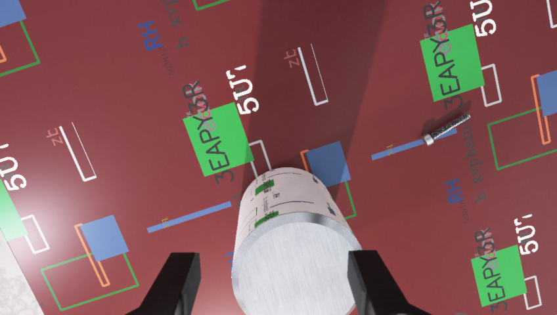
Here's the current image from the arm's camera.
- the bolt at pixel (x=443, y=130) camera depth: 30.8 centimeters
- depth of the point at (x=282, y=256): 21.1 centimeters
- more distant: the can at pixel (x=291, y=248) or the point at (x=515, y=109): the point at (x=515, y=109)
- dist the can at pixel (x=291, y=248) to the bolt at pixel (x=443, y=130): 16.8 centimeters
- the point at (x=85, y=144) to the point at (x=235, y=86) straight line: 12.1 centimeters
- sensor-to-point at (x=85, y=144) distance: 30.3 centimeters
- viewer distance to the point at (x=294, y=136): 31.0 centimeters
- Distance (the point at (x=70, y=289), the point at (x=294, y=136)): 22.0 centimeters
